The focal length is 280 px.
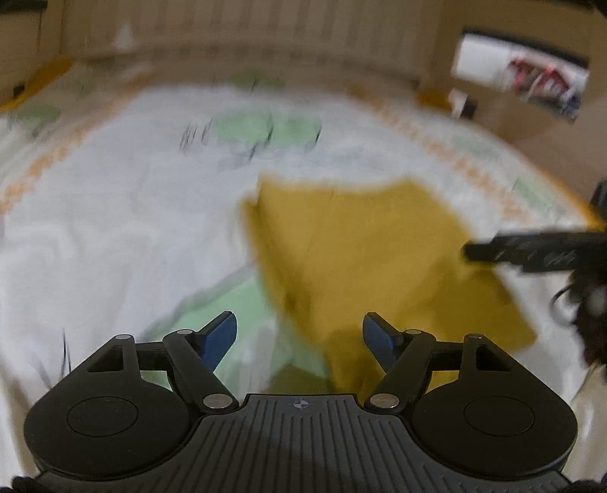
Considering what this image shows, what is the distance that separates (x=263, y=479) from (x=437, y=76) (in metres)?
1.662

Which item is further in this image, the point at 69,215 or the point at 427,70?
the point at 427,70

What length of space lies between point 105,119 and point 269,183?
0.577 metres

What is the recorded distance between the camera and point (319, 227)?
222 mm

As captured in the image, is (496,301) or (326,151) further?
(326,151)

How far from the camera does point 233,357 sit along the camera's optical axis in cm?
15.6

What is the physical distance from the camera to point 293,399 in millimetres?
63

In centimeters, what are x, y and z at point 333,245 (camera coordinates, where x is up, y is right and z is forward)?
(0.7, 2.4, 20.7)

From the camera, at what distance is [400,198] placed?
278mm

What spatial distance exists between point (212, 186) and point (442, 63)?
1476 mm

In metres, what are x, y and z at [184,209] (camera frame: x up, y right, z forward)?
(0.047, -0.120, 0.272)

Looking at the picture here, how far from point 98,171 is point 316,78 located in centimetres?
105.7

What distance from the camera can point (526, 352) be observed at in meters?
0.168

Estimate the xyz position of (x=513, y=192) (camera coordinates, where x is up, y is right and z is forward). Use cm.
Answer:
(14.1, 48.5, 49.8)

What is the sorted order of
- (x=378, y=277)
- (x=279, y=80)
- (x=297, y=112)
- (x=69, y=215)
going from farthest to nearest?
1. (x=279, y=80)
2. (x=297, y=112)
3. (x=69, y=215)
4. (x=378, y=277)

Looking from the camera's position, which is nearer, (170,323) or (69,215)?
(170,323)

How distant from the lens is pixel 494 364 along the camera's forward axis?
7.0cm

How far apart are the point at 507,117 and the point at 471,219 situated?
0.930 m

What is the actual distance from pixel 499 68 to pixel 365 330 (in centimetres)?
211.0

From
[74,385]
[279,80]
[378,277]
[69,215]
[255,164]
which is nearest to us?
[74,385]

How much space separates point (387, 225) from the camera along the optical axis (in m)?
0.237

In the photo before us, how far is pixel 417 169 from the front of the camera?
0.459 metres

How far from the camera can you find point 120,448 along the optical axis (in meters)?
0.039
